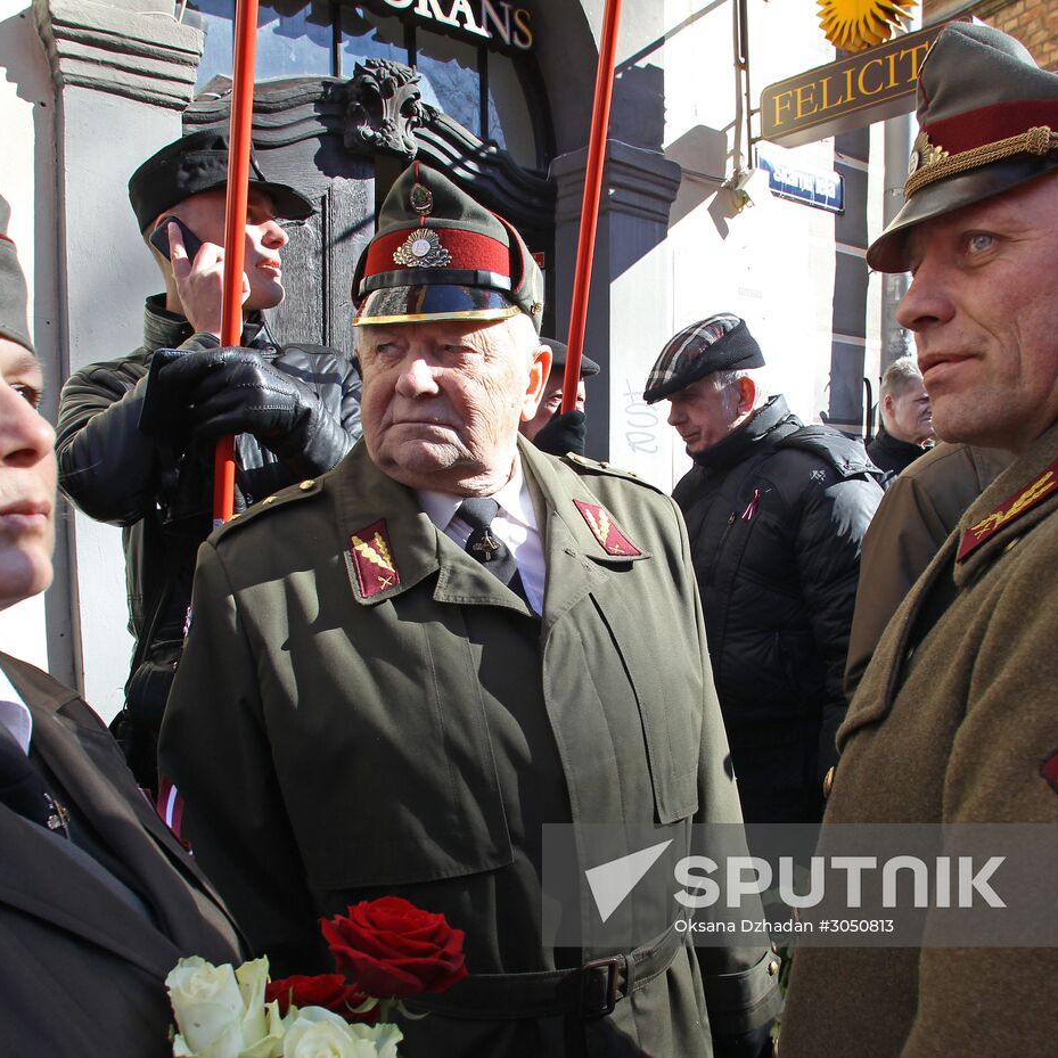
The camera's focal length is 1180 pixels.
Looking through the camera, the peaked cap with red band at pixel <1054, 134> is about 0.92 m away.
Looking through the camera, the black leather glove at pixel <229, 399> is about 1.34 m away.
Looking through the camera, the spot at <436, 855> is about 1.13 m away.
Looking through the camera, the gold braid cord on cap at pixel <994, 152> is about 0.94 m away.
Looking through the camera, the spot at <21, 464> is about 0.83 m away.
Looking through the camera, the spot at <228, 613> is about 1.21 m away.
